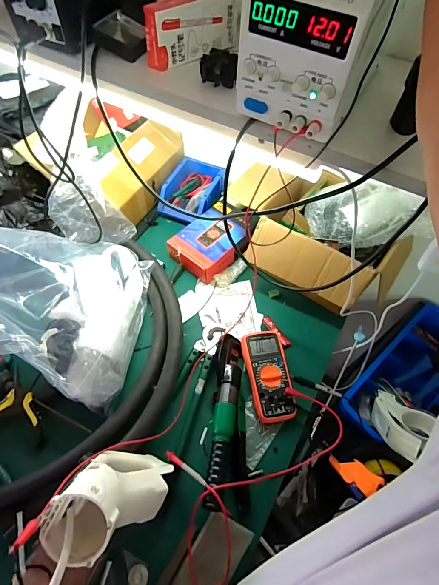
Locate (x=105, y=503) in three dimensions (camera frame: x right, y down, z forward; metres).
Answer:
(-0.132, 0.245, 0.393)

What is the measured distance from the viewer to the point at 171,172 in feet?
2.957

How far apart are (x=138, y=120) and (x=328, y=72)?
26.48 inches

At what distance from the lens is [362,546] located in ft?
0.726

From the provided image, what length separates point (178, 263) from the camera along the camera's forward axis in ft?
2.706

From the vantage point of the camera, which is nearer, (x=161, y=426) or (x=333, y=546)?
(x=333, y=546)

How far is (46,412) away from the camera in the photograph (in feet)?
2.039

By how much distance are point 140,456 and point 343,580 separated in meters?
0.419

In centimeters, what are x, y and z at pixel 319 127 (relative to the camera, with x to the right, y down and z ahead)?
(11.7, -19.4, 38.9)

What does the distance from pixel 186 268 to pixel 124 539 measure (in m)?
0.531

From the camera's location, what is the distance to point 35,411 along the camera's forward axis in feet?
2.000

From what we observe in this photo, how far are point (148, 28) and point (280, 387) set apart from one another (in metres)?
0.617

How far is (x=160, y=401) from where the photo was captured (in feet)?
2.016

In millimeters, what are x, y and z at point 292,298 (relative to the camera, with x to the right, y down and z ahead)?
(173, 14, 784)

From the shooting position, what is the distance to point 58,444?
619 mm

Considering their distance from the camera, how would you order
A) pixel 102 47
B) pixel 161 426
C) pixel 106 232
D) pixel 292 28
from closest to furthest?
pixel 292 28, pixel 102 47, pixel 161 426, pixel 106 232

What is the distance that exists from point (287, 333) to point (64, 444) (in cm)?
49.2

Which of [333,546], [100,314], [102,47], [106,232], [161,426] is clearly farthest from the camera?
[106,232]

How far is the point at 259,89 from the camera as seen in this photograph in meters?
0.391

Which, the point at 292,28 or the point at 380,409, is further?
the point at 380,409

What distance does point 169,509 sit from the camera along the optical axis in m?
0.563

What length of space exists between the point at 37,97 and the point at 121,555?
102.6 centimetres

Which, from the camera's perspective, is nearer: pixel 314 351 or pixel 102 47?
pixel 102 47
